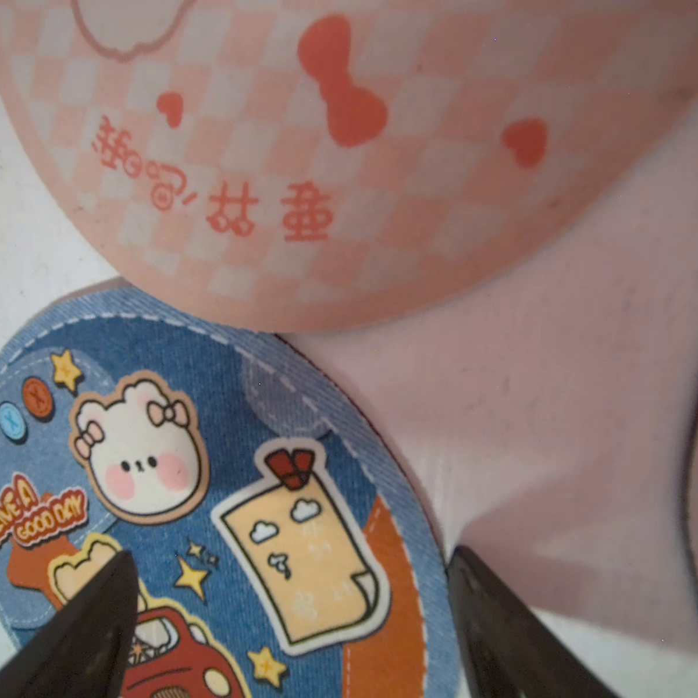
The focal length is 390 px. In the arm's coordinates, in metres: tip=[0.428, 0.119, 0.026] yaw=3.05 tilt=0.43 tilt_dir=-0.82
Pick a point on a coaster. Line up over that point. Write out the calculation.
Coaster: pixel (160, 437)
Where the gripper would land: (314, 544)
Offset right in the picture ≈ -0.046 m
Offset up in the picture ≈ 0.022 m
Picture right, in the arm's axes = (cos(yaw), sin(yaw)) = (cos(3.05), sin(3.05)) = (-0.996, 0.091)
Picture up, in the arm's axes = (-sin(yaw), cos(yaw)) = (-0.091, -0.996)
Move = offset right · picture right + offset up · picture up = -0.046 · (-0.996, 0.091) + 0.022 · (-0.091, -0.996) = (0.044, -0.026) m
Goal = tip + move = (0.428, 0.119) + (0.044, -0.026) = (0.472, 0.093) m
Distance to move = √(0.044² + (-0.026)²) = 0.051 m
Lined up before the move (within 0.02 m)? 0.051 ≥ 0.02, so no
